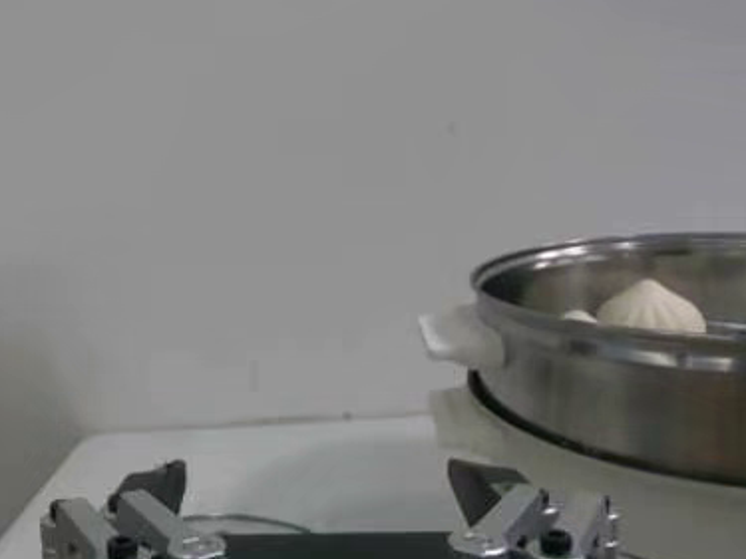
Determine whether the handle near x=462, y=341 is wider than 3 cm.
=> Yes
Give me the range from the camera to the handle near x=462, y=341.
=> 40.0 cm, roughly.
